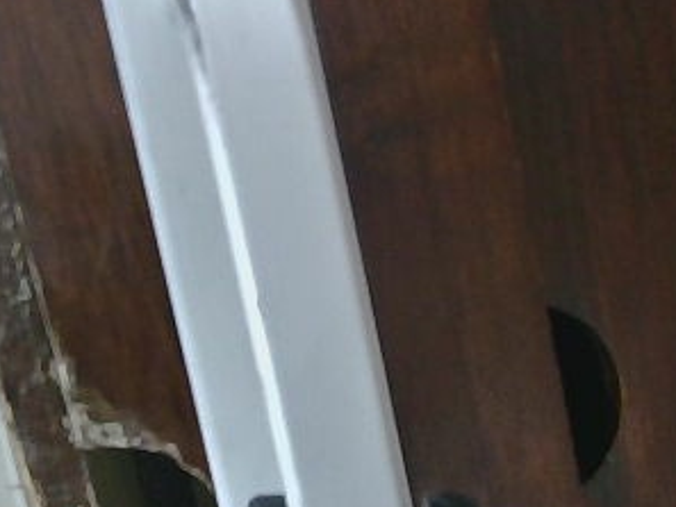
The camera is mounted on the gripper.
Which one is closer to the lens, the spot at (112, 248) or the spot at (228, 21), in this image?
The spot at (228, 21).
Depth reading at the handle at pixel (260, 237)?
0.137 m.
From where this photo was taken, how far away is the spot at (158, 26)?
0.153 m.
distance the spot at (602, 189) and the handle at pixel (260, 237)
0.089 m.
